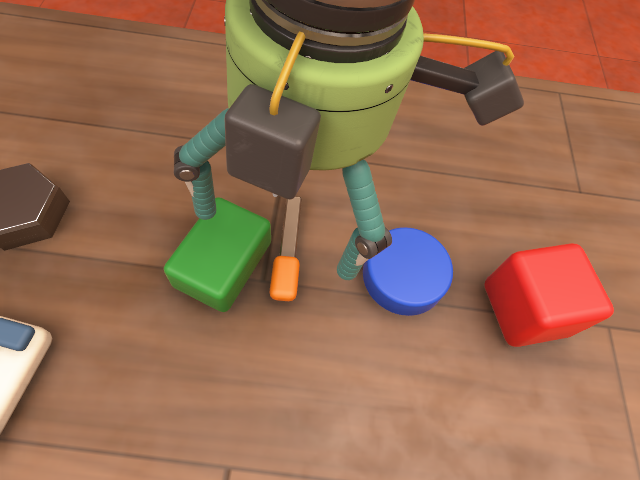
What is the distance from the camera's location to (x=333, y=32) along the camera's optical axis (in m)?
0.16

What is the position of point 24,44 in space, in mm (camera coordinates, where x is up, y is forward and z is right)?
(211, 481, -319)

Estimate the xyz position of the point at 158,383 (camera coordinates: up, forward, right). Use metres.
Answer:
(-0.106, 0.329, -0.119)

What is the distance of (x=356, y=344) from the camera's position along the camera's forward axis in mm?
355

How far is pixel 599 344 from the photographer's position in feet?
1.22

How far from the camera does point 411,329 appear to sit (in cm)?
36.4

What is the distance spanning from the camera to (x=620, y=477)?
0.32m

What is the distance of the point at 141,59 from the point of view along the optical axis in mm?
485

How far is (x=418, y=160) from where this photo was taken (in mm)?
449

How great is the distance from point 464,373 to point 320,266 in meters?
0.14

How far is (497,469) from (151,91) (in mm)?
463

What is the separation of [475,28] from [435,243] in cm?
179.0

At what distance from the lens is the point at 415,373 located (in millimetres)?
348

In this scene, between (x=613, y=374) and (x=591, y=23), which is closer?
(x=613, y=374)

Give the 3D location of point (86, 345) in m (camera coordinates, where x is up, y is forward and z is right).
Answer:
(-0.080, 0.337, -0.177)

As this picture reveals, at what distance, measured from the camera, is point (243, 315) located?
358mm

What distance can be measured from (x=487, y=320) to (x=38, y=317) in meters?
0.36

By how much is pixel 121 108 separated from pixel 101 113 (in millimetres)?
20

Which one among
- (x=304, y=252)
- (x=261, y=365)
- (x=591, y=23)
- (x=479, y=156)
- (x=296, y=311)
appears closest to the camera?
(x=261, y=365)

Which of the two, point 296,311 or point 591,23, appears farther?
point 591,23

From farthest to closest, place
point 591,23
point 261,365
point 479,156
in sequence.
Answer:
point 591,23 > point 479,156 > point 261,365

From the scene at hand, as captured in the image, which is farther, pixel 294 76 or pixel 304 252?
pixel 304 252

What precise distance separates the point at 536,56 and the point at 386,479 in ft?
6.28
